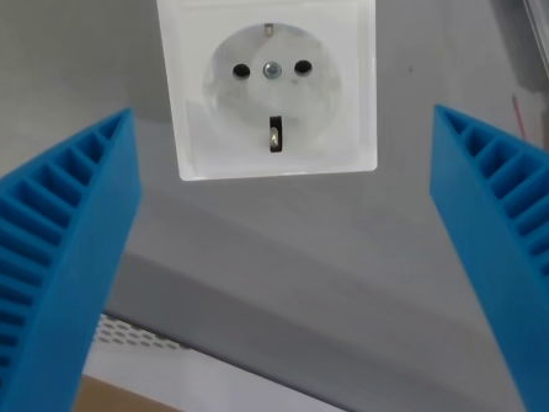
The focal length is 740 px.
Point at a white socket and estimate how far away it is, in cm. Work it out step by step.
Pixel: (268, 27)
Opposite edges: (167, 67), (374, 55)
Size in the image = √((374 - 167)² + (67 - 55)²) = 207 px
Real size ≈ 6.0 cm
Depth = focal length · real size / size in the image = 740 · 6.0 / 207 = 21.4 cm
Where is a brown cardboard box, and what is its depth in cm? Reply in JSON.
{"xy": [90, 390], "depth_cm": 26.9}
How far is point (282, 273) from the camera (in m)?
0.30
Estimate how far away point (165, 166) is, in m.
0.28
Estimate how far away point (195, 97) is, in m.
0.22
